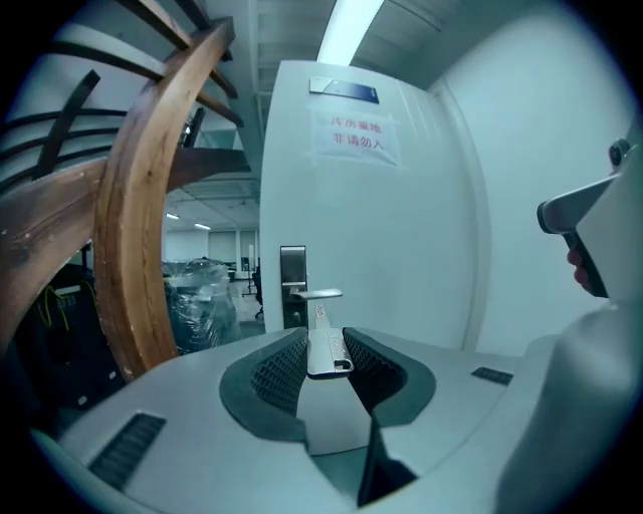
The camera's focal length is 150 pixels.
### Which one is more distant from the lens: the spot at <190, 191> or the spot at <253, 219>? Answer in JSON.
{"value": "spot at <253, 219>"}

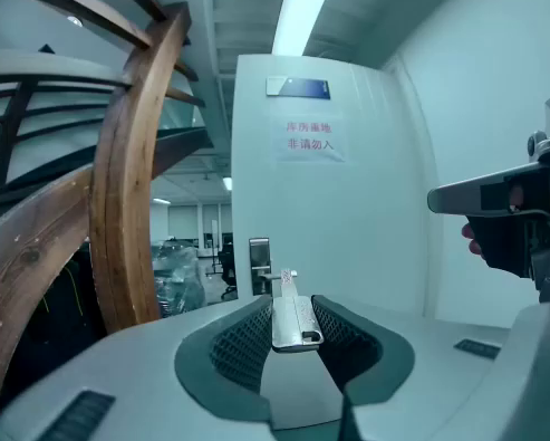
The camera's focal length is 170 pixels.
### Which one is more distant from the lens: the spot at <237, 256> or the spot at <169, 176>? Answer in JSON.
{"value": "spot at <169, 176>"}

